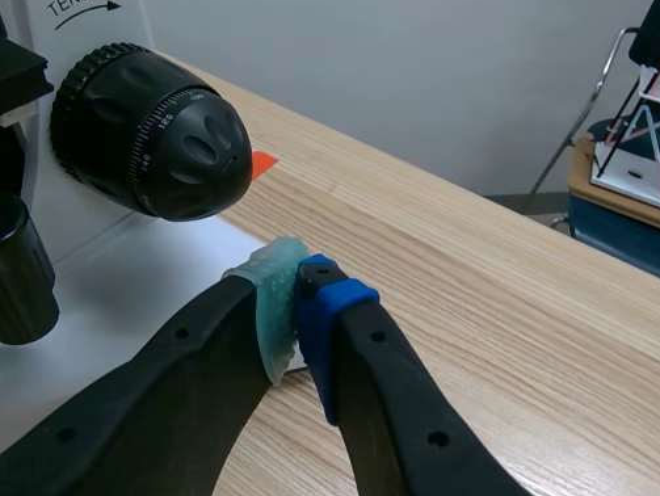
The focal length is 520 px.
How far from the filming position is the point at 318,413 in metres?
0.25

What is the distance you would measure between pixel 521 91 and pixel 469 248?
0.96m

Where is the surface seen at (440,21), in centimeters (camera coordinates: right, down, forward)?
(22.5, -46.2, 105.2)

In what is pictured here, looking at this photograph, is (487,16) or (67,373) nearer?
(67,373)

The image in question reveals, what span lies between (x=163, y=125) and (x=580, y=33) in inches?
45.12

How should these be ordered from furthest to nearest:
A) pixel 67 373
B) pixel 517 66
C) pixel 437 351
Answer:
pixel 517 66
pixel 437 351
pixel 67 373

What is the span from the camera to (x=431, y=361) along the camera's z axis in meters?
0.28

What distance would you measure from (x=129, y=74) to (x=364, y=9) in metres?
0.92

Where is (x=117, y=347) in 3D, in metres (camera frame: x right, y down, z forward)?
(-0.086, 0.040, 0.208)

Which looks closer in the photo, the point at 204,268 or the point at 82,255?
the point at 82,255

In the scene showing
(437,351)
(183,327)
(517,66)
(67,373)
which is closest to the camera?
(183,327)

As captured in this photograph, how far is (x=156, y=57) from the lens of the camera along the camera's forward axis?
188 millimetres

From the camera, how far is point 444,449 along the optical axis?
0.210 ft

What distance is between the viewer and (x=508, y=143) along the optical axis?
1.26m

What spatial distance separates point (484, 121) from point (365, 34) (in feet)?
1.25

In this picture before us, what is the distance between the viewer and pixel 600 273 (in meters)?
0.34

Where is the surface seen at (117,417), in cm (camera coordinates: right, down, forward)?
(-2.9, 2.3, 6.9)

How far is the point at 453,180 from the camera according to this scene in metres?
1.35

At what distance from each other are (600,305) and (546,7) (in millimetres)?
925

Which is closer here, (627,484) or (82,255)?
(82,255)

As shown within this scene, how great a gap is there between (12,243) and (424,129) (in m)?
1.18

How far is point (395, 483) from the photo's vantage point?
64 millimetres

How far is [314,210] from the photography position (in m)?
0.36
